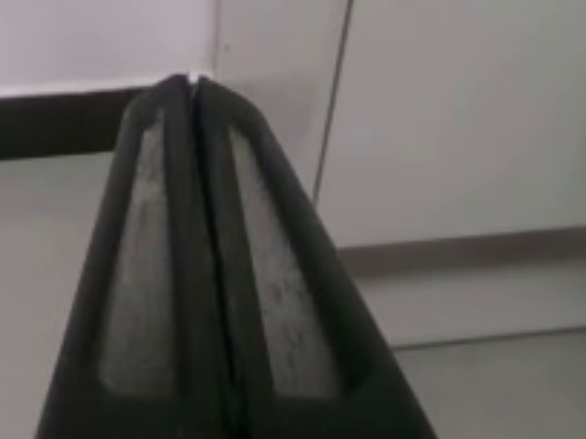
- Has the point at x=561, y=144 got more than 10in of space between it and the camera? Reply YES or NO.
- YES.
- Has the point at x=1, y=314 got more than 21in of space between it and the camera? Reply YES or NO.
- YES.
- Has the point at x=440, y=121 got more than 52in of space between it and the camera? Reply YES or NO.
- NO.
